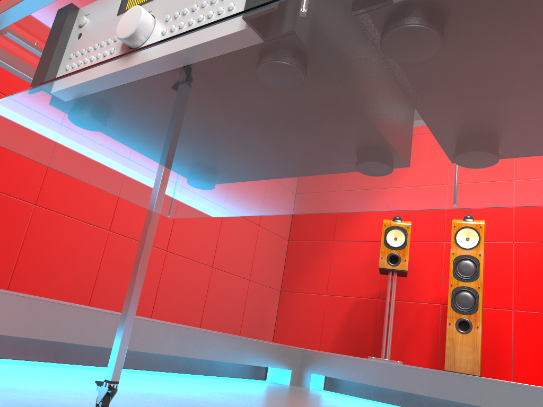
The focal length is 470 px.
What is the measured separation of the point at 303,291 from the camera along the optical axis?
4.36m

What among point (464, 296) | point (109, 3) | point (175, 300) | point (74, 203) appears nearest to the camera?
point (109, 3)

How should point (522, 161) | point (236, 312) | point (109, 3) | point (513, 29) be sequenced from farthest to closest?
point (236, 312) > point (109, 3) > point (522, 161) > point (513, 29)

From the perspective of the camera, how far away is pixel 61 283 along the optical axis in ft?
8.88

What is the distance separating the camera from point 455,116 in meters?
0.51

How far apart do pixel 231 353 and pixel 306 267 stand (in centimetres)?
185

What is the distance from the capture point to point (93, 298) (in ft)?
9.42

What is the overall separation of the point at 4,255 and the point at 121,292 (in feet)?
2.57

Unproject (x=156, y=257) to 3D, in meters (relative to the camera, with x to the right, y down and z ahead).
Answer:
(-0.80, 0.38, 3.28)

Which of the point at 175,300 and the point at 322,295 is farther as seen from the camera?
the point at 322,295

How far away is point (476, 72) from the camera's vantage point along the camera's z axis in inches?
17.1

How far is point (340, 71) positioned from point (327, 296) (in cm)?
388

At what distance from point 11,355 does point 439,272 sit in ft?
9.83

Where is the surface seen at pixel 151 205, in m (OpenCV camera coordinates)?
(-0.28, 0.00, 1.09)

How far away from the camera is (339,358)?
3.11 meters

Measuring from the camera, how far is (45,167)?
2.66 metres

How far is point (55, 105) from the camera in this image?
0.65 meters

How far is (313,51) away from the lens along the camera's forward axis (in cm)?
44

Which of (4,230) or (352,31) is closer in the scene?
(352,31)

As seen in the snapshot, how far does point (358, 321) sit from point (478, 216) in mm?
1289

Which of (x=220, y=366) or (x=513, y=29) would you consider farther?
(x=220, y=366)

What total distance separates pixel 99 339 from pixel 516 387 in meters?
2.13

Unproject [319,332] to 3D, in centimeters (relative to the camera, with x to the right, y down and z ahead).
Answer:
(42, 113, 413)
